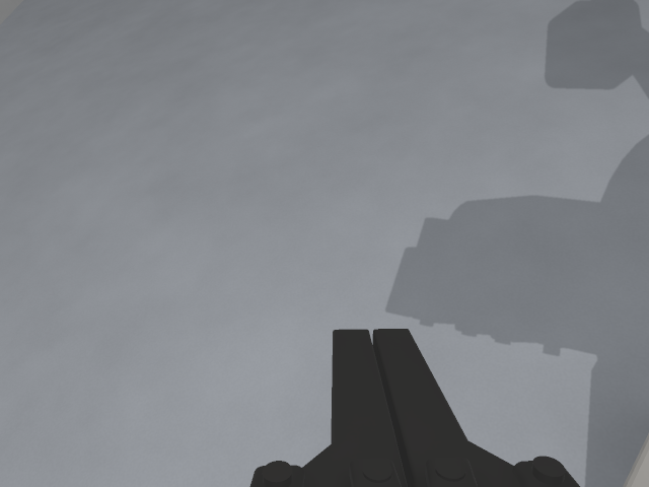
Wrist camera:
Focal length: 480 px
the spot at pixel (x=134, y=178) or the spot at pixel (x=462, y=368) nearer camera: the spot at pixel (x=462, y=368)
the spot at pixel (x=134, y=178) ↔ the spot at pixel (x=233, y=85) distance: 3.9 inches
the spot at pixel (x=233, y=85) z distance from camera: 13.0 inches
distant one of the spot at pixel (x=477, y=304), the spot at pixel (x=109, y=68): the spot at pixel (x=109, y=68)
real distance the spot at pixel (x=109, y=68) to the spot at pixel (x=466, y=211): 14.0 inches
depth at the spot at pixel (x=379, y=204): 8.3 inches
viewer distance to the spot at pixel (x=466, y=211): 7.7 inches
